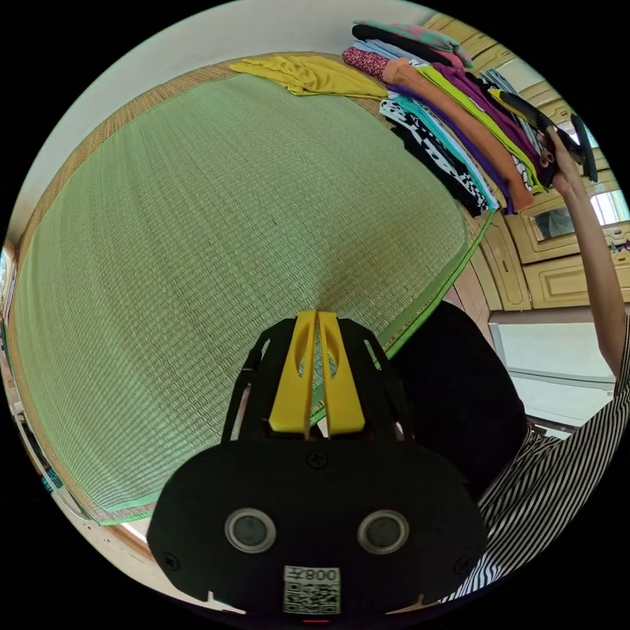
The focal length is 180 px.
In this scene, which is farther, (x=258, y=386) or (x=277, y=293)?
(x=277, y=293)

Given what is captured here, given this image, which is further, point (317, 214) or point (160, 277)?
point (317, 214)

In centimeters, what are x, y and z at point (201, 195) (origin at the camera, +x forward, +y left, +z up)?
(10.9, 9.4, 9.9)

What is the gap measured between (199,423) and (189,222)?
0.464 feet

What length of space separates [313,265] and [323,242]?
2.1 centimetres

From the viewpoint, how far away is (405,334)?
143 millimetres

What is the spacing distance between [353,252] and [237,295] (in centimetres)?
9.1

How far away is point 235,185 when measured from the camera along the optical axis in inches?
4.62

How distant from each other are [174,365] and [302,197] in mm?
156

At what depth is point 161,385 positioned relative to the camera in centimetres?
9.1

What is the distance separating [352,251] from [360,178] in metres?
0.09

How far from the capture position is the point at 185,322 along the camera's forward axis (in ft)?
0.33

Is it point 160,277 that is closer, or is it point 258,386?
point 258,386

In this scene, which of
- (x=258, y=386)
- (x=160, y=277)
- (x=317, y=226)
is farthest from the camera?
(x=317, y=226)

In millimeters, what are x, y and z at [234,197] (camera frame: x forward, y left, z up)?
(116, 65, 95)

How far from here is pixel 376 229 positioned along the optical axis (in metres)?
0.15

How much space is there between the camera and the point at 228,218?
0.11 m

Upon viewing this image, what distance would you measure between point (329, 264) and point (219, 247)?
79 millimetres

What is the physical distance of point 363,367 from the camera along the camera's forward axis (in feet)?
0.28

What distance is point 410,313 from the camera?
14.6 centimetres

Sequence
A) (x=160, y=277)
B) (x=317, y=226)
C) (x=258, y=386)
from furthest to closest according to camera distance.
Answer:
(x=317, y=226) → (x=160, y=277) → (x=258, y=386)

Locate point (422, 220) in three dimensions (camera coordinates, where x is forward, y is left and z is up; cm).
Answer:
(16.8, -11.6, 11.0)

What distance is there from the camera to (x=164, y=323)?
0.314 feet
